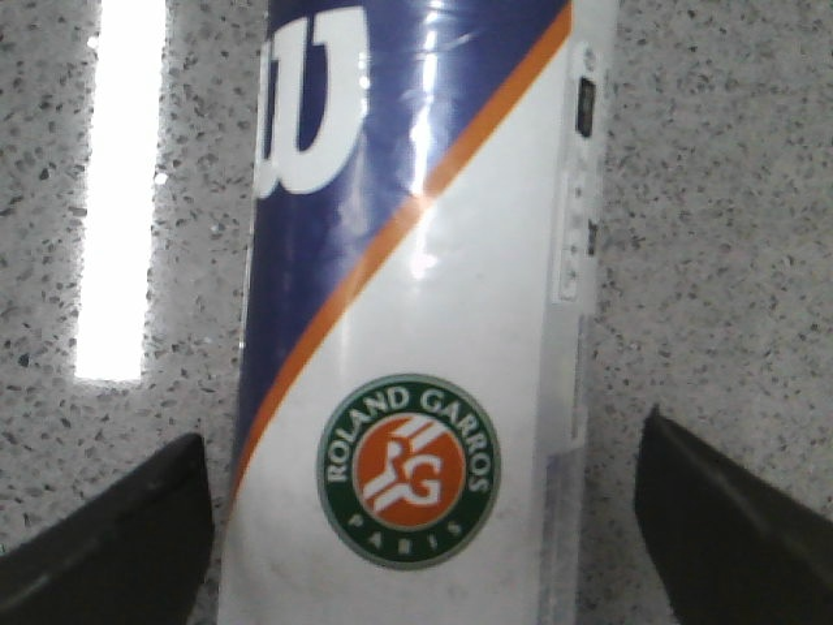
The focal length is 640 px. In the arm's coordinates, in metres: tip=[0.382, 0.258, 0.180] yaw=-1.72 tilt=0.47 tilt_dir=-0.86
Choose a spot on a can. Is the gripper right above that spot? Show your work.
Can: pixel (406, 491)
Going straight down, the gripper lands at: (428, 473)
Offset right in the picture ≈ -0.009 m
Offset up in the picture ≈ 0.002 m
Picture right, in the arm's axes = (cos(yaw), sin(yaw)) = (cos(-1.72), sin(-1.72)) = (-0.149, -0.989)
Picture up, in the arm's axes = (-sin(yaw), cos(yaw)) = (0.989, -0.149)
Move = offset right × picture right + offset up × picture up = -0.009 × (-0.149, -0.989) + 0.002 × (0.989, -0.149) = (0.003, 0.009) m
Goal = tip + move = (0.382, 0.258) + (0.003, 0.009) = (0.385, 0.267) m
Distance to move = √(0.003² + 0.009²) = 0.009 m
Lined up (within 0.02 m)? 0.009 < 0.02, so yes
